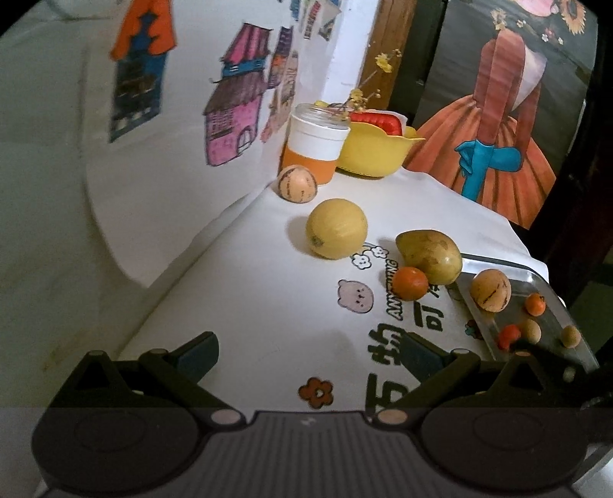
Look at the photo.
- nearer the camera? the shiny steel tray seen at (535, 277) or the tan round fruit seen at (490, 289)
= tan round fruit
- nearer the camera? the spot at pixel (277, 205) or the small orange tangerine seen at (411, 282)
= small orange tangerine seen at (411, 282)
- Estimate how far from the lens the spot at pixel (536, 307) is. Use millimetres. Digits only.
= 256
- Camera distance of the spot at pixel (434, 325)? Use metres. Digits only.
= 0.227
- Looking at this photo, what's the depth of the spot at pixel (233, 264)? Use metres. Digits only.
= 0.230
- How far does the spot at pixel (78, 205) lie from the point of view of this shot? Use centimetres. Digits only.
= 9.0
